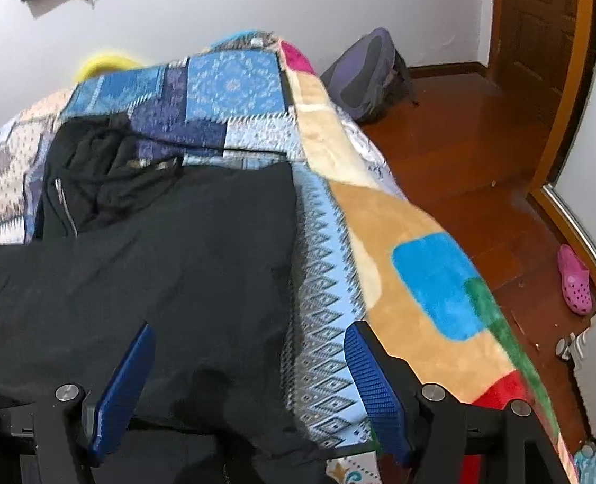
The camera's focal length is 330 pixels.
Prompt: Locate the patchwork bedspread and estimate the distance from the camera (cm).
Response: (431, 276), 26.3 cm

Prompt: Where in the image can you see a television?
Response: The camera can't see the television from here.

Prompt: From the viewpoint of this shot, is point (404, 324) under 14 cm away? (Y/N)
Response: N.

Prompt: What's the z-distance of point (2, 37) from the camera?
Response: 72.0 cm.

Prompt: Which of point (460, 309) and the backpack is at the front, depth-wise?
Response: Point (460, 309).

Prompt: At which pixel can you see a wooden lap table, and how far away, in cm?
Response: I don't see the wooden lap table anywhere in the frame.

